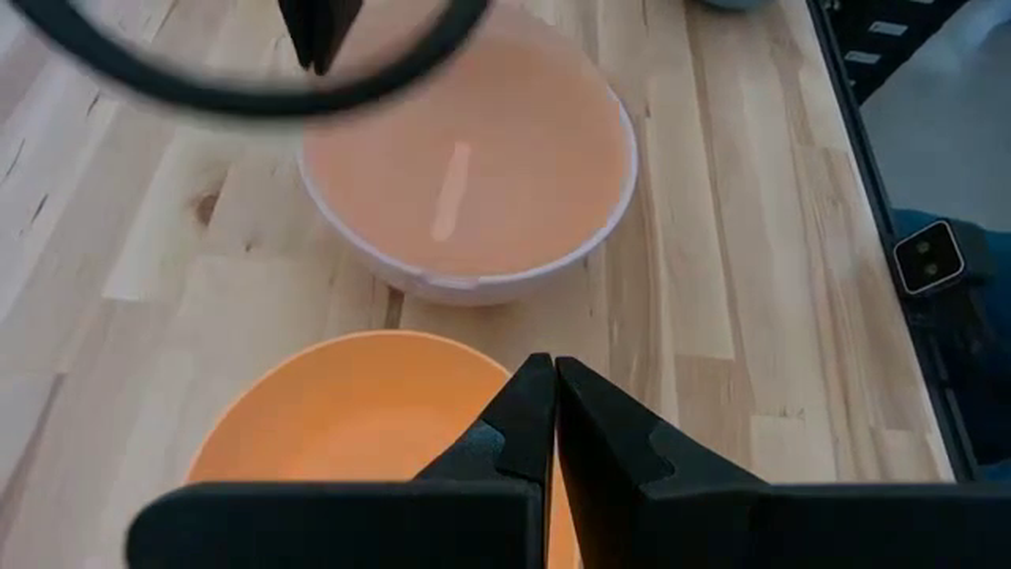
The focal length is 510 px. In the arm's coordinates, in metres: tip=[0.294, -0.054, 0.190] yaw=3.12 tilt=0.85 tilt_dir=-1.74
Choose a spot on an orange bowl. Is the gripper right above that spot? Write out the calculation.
Orange bowl: at (359, 410)
Where the gripper would land: (471, 490)
Offset right in the picture ~ -0.063 m
Offset up in the picture ~ 0.039 m
Picture right, in the arm's axes = (cos(yaw), sin(yaw)) = (cos(3.12), sin(3.12)) = (-1.000, 0.022)
Picture up, in the arm's axes = (-sin(yaw), cos(yaw)) = (-0.022, -1.000)
Move = offset right * picture right + offset up * picture up = -0.063 * (-1.000, 0.022) + 0.039 * (-0.022, -1.000) = (0.062, -0.040) m
Goal = tip + move = (0.294, -0.054) + (0.062, -0.040) = (0.356, -0.094) m
Length of the move = sqrt(0.062**2 + (-0.040)**2) = 0.074 m
Lined up (within 0.02 m)? 0.074 >= 0.02, so no
